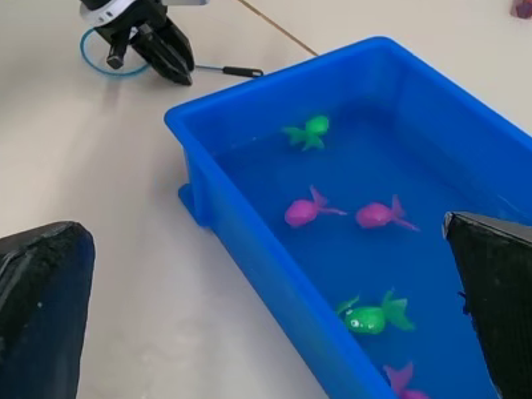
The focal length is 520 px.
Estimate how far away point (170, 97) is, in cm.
49.7
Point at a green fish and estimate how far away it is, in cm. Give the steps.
Position in the image: (317, 125)
Edges: (290, 142), (328, 129)
Size in the image = sqrt((328 - 290)^2 + (142 - 129)^2) = 40 px
Actual size: about 3.1 cm
Distance = focal length * actual size / size in the image = 520 * 3.1 / 40 = 40.3 cm
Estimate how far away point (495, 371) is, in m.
0.082
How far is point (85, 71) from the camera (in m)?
0.530
